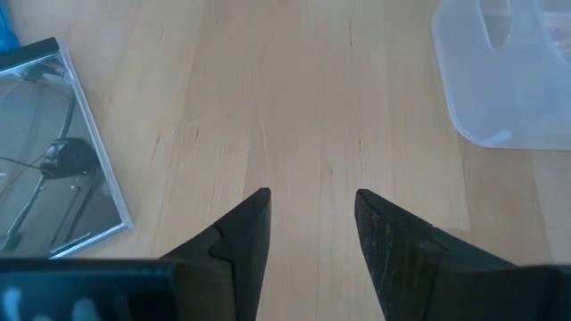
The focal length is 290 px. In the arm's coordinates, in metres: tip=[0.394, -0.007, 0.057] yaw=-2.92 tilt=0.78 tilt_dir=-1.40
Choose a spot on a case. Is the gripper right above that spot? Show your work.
Case: at (49, 169)
Where the gripper would land: (297, 235)
Gap right in the image ≈ -0.144 m
Gap up in the image ≈ 0.034 m
Image right, in the arm's axes = (cos(yaw), sin(yaw)) = (cos(-2.92), sin(-2.92)) = (-0.976, -0.220)
Image up, in the arm's axes = (-sin(yaw), cos(yaw)) = (0.220, -0.976)
Move = gap right · image right + gap up · image up = -0.144 · (-0.976, -0.220) + 0.034 · (0.220, -0.976) = (0.148, -0.002) m
Goal = tip + move = (0.394, -0.007) + (0.148, -0.002) = (0.542, -0.009) m
Distance to move = √(0.148² + (-0.002)²) = 0.148 m
Lined up (within 0.02 m)? 0.148 ≥ 0.02, so no
